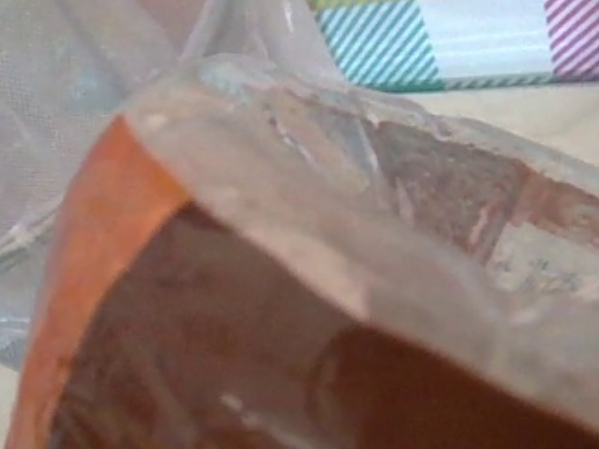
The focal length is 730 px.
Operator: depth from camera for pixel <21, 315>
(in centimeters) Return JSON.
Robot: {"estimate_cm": 29}
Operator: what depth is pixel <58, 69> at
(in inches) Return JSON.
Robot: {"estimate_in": 19}
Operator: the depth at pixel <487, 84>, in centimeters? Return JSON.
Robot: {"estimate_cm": 61}
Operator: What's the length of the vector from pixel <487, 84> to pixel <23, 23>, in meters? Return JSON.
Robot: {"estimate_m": 0.36}
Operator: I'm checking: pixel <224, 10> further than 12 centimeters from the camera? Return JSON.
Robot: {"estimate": true}
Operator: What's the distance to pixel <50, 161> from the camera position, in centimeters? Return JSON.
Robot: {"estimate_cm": 50}
